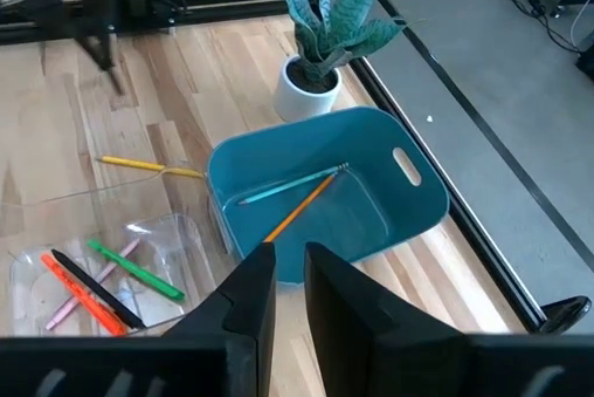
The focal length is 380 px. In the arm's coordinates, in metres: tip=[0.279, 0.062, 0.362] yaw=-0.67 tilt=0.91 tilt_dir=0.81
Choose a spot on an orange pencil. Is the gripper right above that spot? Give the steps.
Orange pencil: pixel (99, 310)
Where the gripper would land: (229, 381)
Gap right in the picture: about -0.155 m
Gap up in the picture: about 0.071 m
Picture right, in the arm's axes = (cos(yaw), sin(yaw)) = (cos(-0.67), sin(-0.67)) = (0.784, -0.621)
Picture up, in the arm's axes = (-sin(yaw), cos(yaw)) = (0.621, 0.784)
Move = gap right * picture right + gap up * picture up = -0.155 * (0.784, -0.621) + 0.071 * (0.621, 0.784) = (-0.077, 0.152) m
Goal = tip + move = (0.279, 0.062) + (-0.077, 0.152) = (0.202, 0.214) m
Distance to move = sqrt((-0.077)^2 + 0.152^2) = 0.170 m
Lined up (within 0.02 m)? 0.170 >= 0.02, so no
